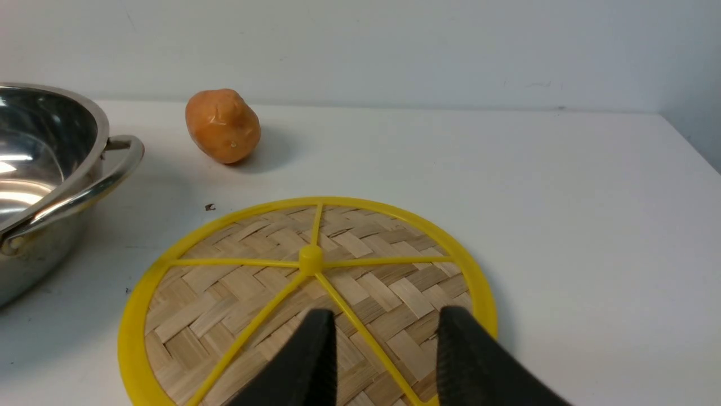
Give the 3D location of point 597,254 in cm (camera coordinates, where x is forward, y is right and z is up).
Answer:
(36.6, 16.1, -3.0)

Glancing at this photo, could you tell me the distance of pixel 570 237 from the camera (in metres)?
0.382

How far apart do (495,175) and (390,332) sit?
8.72 inches

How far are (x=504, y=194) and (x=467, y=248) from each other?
3.25 inches

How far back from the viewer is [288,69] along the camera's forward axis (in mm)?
558

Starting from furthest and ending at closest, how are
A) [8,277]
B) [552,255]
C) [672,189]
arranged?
1. [672,189]
2. [552,255]
3. [8,277]

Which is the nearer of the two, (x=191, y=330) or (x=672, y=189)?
(x=191, y=330)

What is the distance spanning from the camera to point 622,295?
332 mm

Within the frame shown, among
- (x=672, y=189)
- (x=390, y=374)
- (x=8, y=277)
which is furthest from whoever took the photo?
(x=672, y=189)

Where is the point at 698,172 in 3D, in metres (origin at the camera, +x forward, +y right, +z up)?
(0.459, 0.293, 0.036)

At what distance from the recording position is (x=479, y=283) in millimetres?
325

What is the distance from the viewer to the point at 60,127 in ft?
1.350

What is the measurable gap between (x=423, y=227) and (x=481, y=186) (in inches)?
3.57

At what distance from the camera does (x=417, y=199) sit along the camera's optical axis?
42.2 centimetres

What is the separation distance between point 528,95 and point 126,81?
0.449 m

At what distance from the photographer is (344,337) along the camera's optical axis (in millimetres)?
280

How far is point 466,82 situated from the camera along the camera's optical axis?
1.819 feet

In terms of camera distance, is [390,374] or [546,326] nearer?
[390,374]

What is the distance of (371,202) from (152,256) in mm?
164

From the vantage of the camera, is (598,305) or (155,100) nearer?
(598,305)

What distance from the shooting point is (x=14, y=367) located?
284 mm

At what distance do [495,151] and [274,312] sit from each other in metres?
0.285

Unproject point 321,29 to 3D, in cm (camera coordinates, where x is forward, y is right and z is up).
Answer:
(52.9, -5.1, 18.9)
